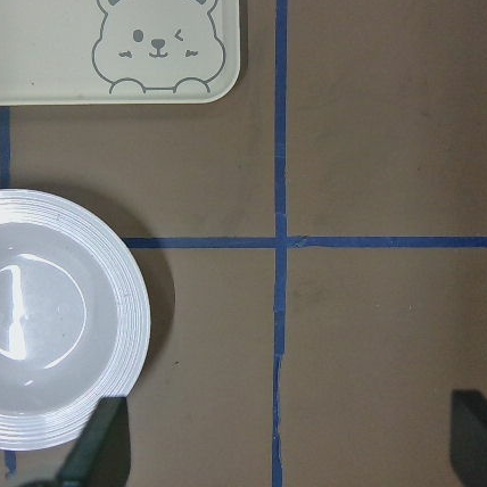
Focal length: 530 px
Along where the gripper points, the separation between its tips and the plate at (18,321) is 30.3 cm.
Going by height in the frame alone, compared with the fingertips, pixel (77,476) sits lower.
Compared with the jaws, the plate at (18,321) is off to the left.
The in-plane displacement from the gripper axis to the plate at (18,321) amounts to 21.5 cm left and 7.2 cm down.
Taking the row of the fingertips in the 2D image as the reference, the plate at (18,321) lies above it.
